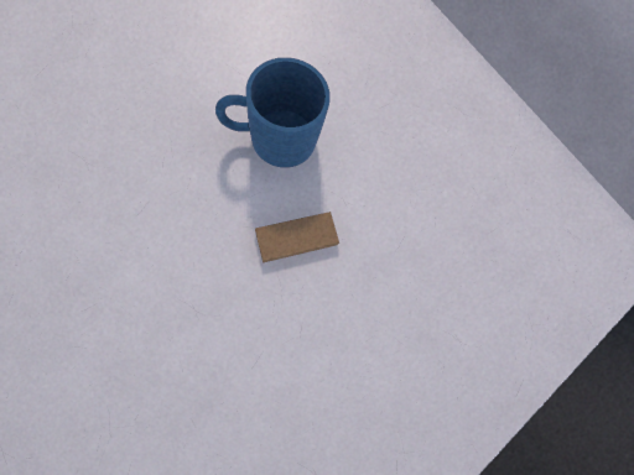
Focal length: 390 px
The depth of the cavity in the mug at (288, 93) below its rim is 0.081 m.
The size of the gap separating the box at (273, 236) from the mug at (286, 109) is 0.063 m.
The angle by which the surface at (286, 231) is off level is 0 degrees.
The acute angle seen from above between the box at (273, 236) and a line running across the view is 15 degrees.
